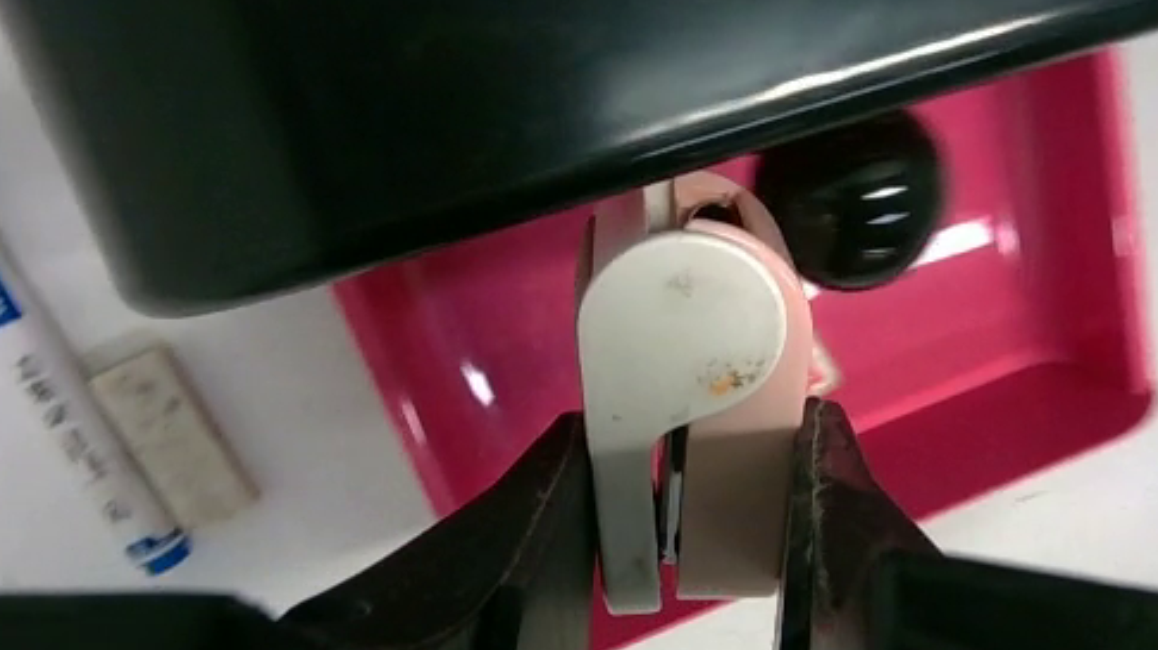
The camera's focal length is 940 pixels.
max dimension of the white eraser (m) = 0.05
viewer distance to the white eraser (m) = 0.26
